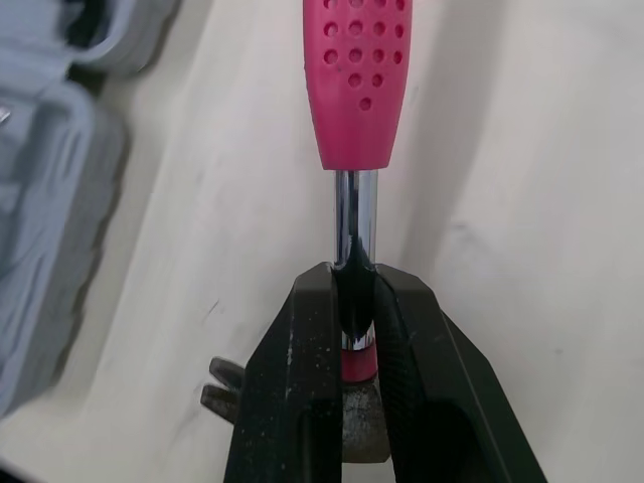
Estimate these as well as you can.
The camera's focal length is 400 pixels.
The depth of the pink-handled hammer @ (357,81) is eight centimetres.
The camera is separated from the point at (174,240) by fourteen centimetres.
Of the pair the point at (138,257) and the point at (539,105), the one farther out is the point at (138,257).
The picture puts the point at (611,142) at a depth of eleven centimetres.
